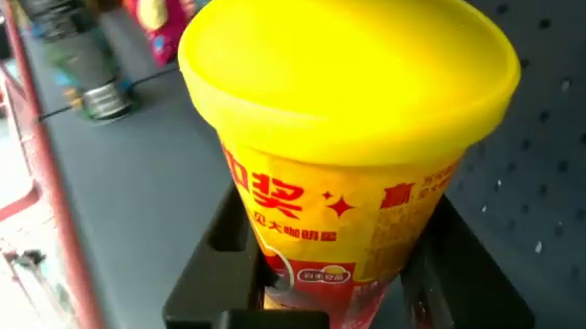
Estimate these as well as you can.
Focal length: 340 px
Query: depth of the surface at 521,38
Result: Approx. 22.2 centimeters.
Query: Can you tell how much farther the camera is from the surface at 140,144 than from the surface at 39,29?
Result: Approx. 6.9 centimeters.
Query: The surface at 166,221 is how far from the surface at 140,144?
Result: Approx. 10.9 centimeters.
Query: Find the distance between the surface at 516,108 and the camera.
Result: Approx. 24.0 centimeters.
Query: What distance is the surface at 292,288 from the camera at?
Result: Approx. 8.8 centimeters.
Query: Give me the direct distance from the surface at 521,38 to the surface at 516,108.
Result: Approx. 4.7 centimeters.
Query: Is the gap between the camera and the surface at 551,30 smaller than 42 centimeters?
Result: Yes.
